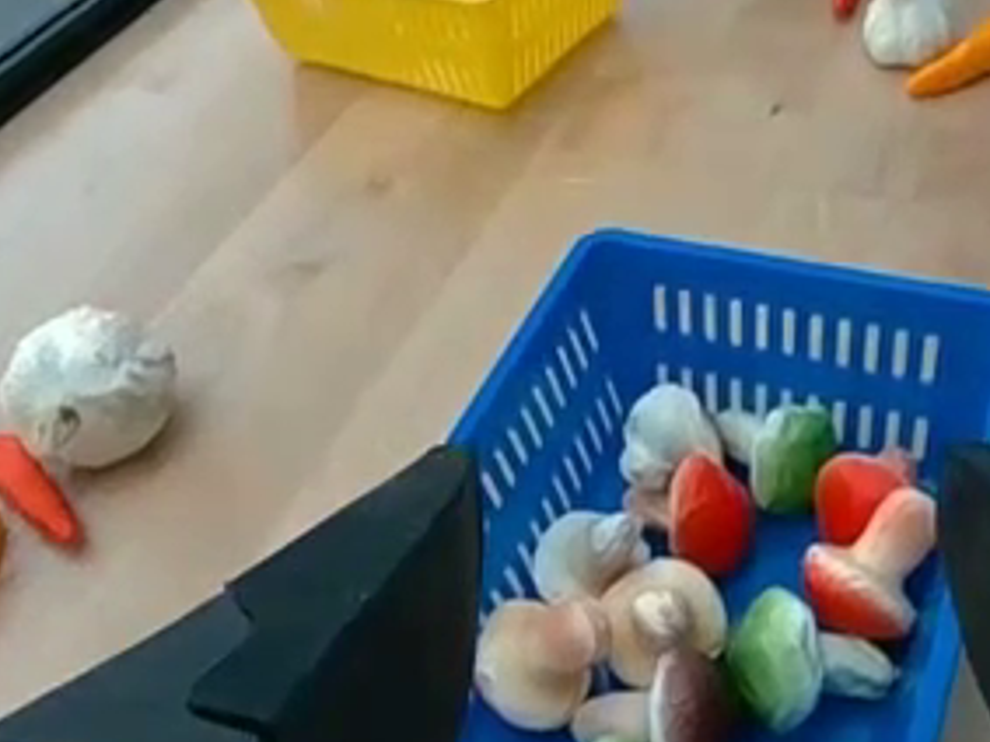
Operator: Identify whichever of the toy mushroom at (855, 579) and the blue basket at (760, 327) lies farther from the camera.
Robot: blue basket
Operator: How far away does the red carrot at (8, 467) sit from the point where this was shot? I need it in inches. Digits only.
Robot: 12.8
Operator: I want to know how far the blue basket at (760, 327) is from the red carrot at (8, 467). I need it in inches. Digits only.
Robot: 8.6
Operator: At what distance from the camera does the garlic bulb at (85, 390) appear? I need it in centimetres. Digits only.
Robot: 31.7
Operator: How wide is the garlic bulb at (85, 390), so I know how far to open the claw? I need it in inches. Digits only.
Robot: 1.8
